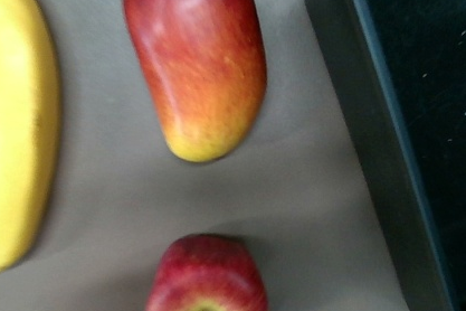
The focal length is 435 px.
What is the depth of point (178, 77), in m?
0.201
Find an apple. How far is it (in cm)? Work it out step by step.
Pixel: (207, 301)
Opposite edges: (147, 303), (267, 303)
Span in pixels = 267 - 147 = 120 px
Real span ≈ 6.3 cm
Depth = focal length * real span / span in pixels = 435 * 6.3 / 120 = 22.8 cm
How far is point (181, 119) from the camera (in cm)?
21.1
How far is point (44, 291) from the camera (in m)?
0.282
